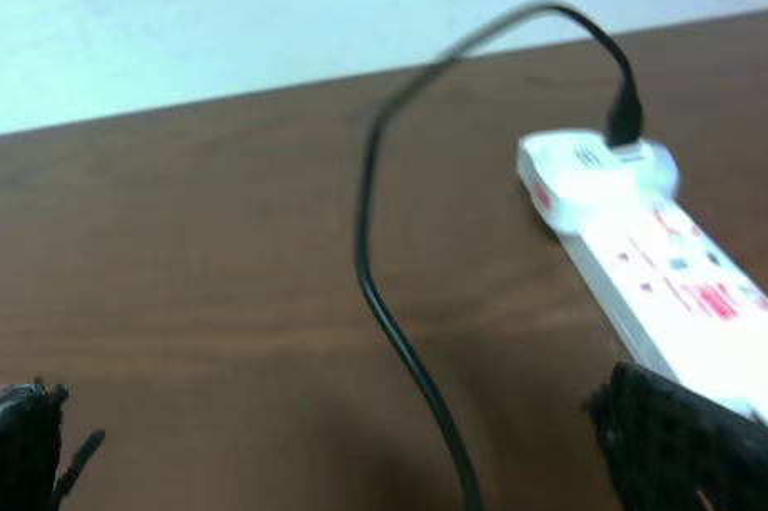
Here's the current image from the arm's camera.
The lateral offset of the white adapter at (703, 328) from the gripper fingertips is 172 mm right.
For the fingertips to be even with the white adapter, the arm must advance 127 mm.
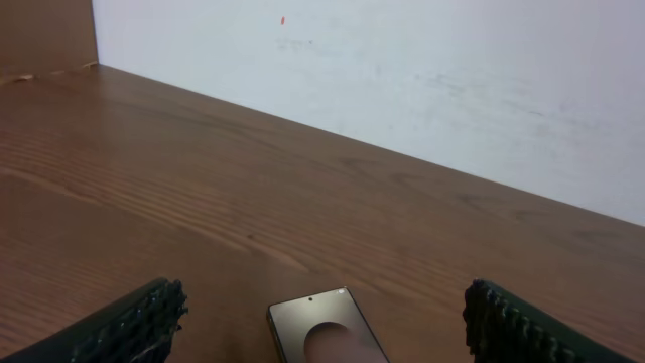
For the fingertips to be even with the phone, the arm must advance 111 mm.
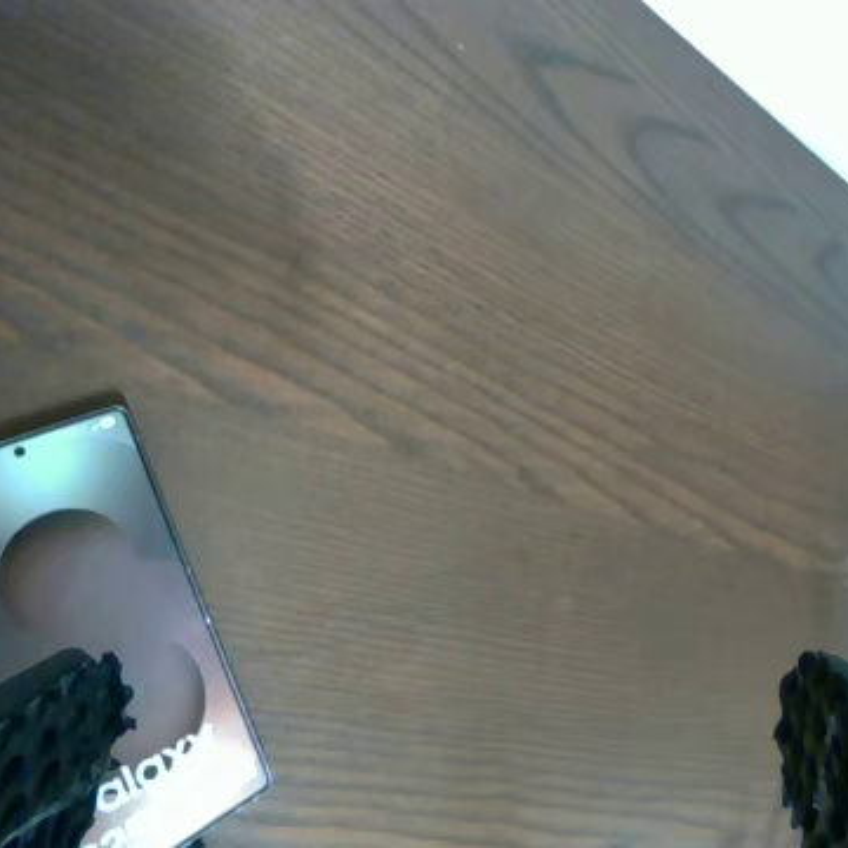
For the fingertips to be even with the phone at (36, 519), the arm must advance 155 mm.
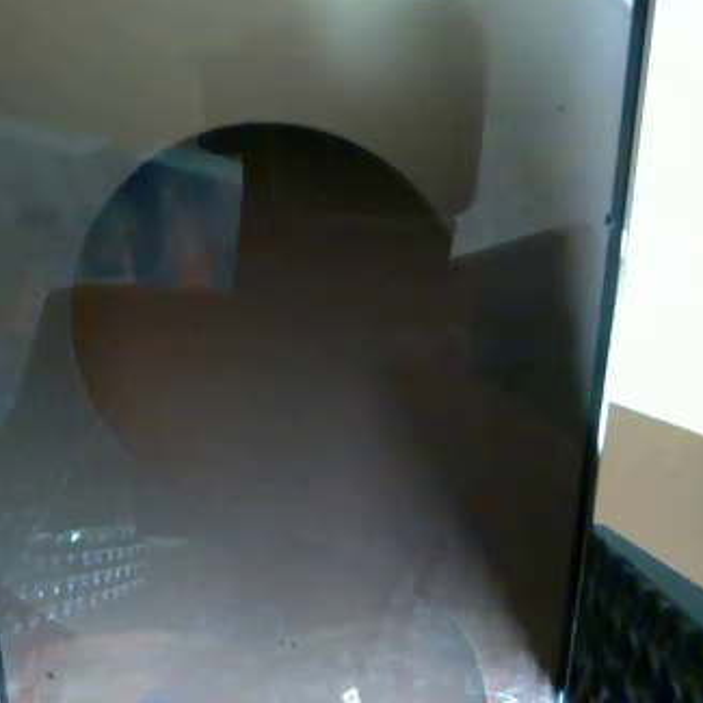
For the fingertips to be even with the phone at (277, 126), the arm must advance 9 mm.
